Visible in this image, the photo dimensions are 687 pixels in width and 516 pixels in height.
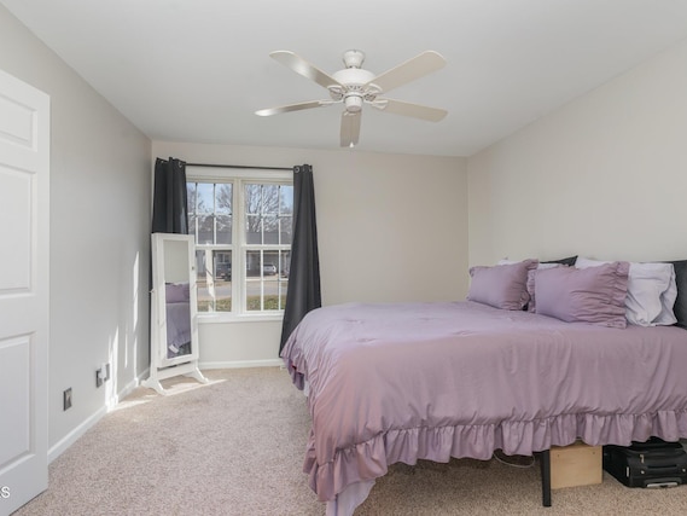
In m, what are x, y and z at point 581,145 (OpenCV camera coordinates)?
(1.87, -0.88, 3.10)

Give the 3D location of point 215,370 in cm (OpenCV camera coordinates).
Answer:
(-140, 123, 446)

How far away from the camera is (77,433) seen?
2.79m

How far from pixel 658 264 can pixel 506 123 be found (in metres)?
1.99

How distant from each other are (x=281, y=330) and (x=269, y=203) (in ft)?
4.84

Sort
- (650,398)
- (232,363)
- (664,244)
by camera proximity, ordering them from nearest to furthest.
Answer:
1. (650,398)
2. (664,244)
3. (232,363)

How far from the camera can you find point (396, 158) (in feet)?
15.9

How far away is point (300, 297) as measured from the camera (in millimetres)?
4424

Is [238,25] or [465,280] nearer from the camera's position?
[238,25]

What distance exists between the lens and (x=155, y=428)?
2.94m

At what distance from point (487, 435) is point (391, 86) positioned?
5.92 feet

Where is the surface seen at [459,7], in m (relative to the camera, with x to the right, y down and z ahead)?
(0.60, -1.29, 2.05)

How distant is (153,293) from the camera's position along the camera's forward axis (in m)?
3.95

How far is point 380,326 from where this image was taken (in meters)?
2.29

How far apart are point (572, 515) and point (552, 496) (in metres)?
0.16

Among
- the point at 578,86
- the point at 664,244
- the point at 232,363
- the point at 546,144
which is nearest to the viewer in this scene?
the point at 664,244

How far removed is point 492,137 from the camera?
13.7 feet

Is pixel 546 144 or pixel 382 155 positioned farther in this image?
pixel 382 155

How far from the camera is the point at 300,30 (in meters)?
2.28

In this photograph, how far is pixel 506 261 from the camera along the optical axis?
12.0ft

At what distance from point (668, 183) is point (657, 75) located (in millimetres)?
698

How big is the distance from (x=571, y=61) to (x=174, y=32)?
2.47m
